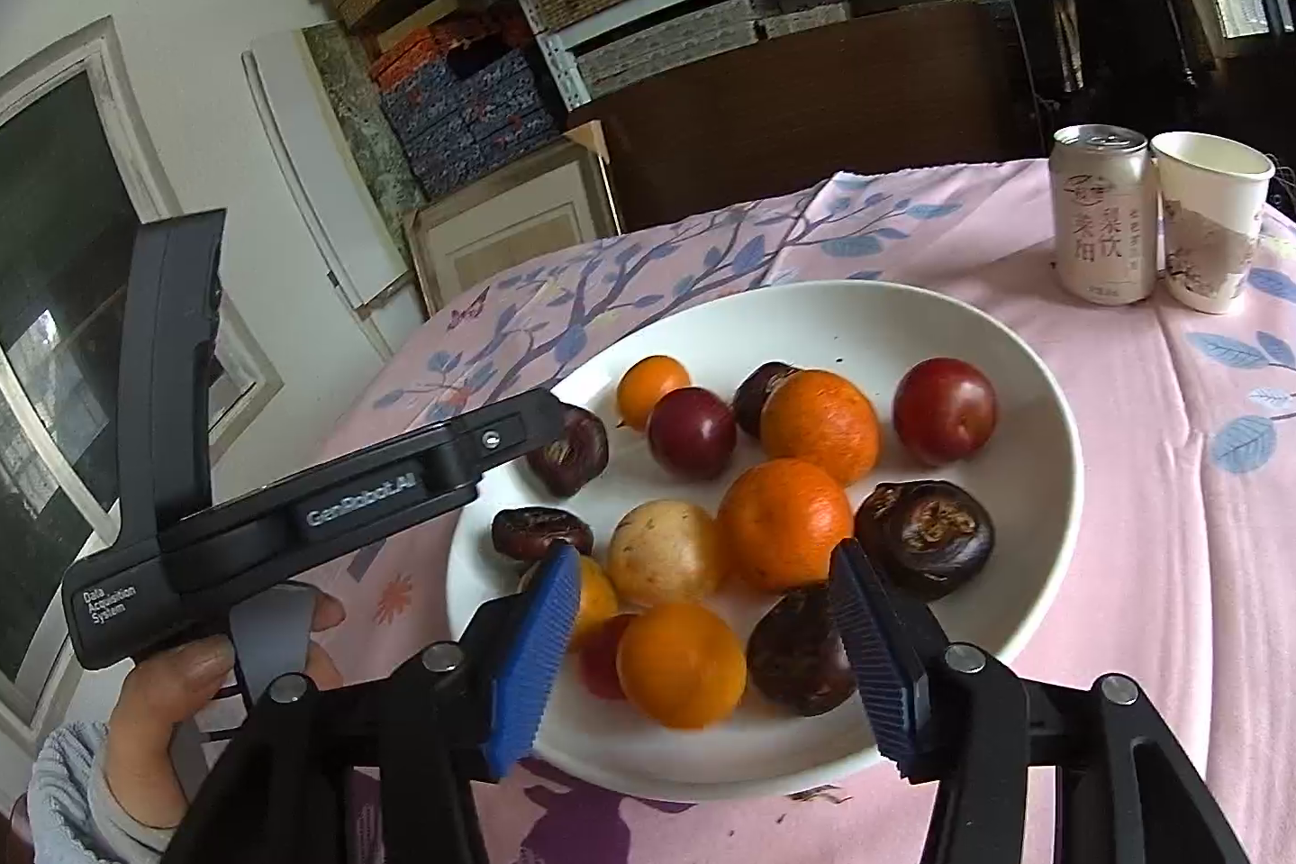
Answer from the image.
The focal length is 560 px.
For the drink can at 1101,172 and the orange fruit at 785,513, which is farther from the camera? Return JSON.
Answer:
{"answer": "drink can"}
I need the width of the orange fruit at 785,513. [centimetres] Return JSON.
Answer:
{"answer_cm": 4.0}
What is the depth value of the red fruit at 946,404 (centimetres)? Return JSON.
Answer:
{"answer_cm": 18.6}
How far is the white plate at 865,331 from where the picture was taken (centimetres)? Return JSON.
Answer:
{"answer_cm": 27.1}
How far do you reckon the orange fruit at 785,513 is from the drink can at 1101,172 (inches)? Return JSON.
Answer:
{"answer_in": 8.9}
